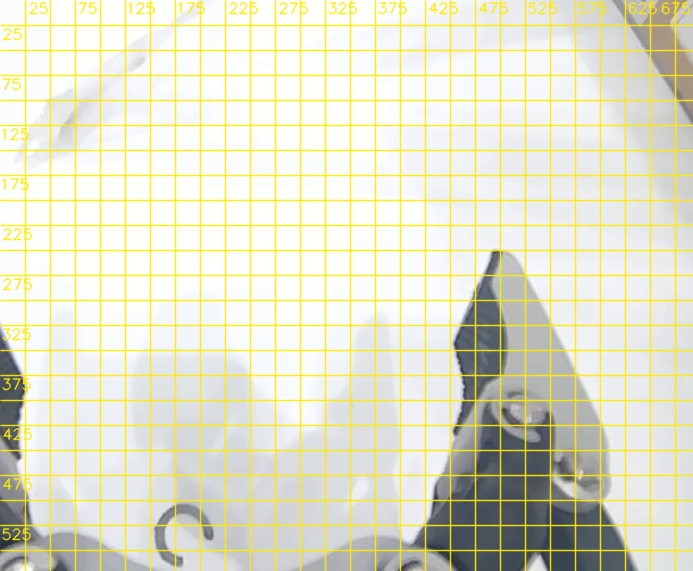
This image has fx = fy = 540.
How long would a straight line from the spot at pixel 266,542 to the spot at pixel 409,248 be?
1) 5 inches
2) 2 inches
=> 1
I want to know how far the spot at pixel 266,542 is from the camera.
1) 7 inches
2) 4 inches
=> 1
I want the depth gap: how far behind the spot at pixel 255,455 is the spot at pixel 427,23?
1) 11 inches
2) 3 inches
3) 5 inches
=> 2
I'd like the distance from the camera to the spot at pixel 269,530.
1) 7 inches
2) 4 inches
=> 1
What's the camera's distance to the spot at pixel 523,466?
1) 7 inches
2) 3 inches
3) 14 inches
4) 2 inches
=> 2
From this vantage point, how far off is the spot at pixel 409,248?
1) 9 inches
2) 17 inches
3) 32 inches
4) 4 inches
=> 1
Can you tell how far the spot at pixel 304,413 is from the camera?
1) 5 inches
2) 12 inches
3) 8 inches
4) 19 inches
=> 3
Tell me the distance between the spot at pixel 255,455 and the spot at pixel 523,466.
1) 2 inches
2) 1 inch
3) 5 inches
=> 3
